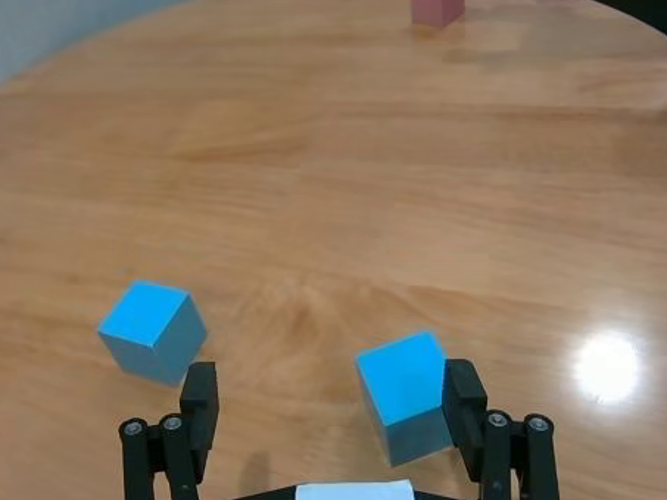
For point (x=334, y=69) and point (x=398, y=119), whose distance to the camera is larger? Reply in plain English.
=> Between point (x=334, y=69) and point (x=398, y=119), the one lying at greater depth is point (x=334, y=69).
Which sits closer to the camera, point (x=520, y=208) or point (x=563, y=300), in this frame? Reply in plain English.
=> In the depth comparison of point (x=520, y=208) and point (x=563, y=300), the closer one is point (x=563, y=300).
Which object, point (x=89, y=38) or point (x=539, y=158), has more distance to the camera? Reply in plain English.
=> Depth comparison of point (x=89, y=38) and point (x=539, y=158): the farther is point (x=89, y=38).
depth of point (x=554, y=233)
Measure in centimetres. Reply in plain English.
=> Relative to the camera, point (x=554, y=233) sits at a depth of 28.0 cm.
